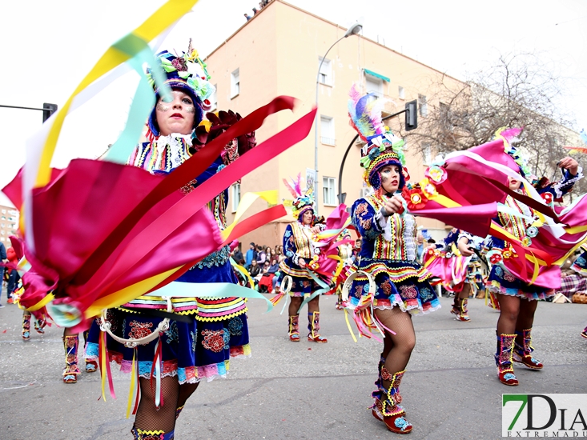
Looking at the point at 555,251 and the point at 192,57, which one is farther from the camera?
the point at 555,251

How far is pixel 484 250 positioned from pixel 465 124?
1266 centimetres

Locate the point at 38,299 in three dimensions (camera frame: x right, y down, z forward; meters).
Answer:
(-0.81, 0.25, 1.30)

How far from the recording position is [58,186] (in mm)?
1269

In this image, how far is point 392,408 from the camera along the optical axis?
2992 mm

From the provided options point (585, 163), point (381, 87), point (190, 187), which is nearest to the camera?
point (190, 187)

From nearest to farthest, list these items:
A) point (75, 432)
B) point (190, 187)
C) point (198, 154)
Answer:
1. point (198, 154)
2. point (190, 187)
3. point (75, 432)

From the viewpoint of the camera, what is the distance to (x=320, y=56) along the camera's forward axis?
64.1 feet

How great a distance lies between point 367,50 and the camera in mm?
21235

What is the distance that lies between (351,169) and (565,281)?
14081 mm

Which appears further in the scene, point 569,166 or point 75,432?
point 569,166

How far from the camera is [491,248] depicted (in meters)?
4.28

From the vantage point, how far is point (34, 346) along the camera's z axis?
598 centimetres

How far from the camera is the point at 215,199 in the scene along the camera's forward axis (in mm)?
2057

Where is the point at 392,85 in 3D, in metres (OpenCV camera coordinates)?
(5.16, -7.08, 22.19)

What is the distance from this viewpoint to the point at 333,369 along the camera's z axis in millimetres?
4590

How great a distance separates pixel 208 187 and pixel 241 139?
0.66 m

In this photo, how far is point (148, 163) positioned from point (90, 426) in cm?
222

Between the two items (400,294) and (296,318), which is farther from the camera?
(296,318)

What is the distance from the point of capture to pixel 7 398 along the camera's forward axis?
3.74 metres

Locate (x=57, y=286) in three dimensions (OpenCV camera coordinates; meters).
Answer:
(-0.77, 0.21, 1.34)

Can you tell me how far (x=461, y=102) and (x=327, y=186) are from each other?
22.5ft

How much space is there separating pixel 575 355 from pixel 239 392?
3.98 metres
